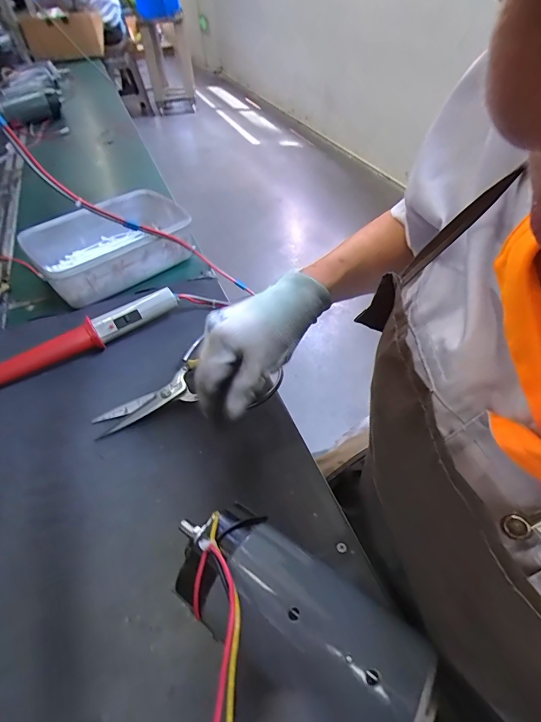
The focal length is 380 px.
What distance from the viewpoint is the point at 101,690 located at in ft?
0.845

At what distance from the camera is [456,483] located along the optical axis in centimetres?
15.3

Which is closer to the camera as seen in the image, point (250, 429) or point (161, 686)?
point (161, 686)

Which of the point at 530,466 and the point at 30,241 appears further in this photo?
the point at 30,241

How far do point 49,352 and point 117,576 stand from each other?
27.7 cm

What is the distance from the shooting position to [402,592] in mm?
253

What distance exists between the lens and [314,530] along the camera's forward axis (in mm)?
325

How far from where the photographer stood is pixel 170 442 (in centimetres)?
38.1

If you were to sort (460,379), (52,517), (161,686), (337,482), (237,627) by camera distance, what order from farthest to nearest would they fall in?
(337,482) → (52,517) → (161,686) → (237,627) → (460,379)

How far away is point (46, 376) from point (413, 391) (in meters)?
0.436

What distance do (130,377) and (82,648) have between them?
10.78 inches

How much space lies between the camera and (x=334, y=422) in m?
1.332

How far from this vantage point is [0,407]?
0.429 metres

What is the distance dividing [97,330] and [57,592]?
0.900 ft

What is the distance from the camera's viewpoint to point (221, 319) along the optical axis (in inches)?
12.42

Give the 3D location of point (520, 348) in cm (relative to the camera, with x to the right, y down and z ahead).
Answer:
(10.3, -0.5, 15.4)

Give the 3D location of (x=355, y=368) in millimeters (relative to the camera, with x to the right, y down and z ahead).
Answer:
(293, 27, 1300)

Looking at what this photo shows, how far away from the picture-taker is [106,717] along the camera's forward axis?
0.249 meters

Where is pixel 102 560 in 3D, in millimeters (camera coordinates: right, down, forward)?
(-140, 166, 313)

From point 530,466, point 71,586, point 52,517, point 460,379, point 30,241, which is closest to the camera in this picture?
point 530,466

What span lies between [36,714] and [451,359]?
0.346 metres

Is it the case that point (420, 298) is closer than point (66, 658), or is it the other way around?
point (420, 298)
